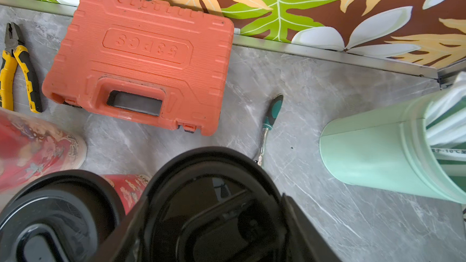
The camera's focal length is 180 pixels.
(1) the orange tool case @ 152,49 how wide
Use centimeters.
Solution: Close to 26.1 cm.
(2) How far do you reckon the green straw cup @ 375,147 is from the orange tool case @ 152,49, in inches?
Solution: They're about 12.6 in apart.
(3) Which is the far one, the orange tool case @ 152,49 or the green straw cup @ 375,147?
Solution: The orange tool case is more distant.
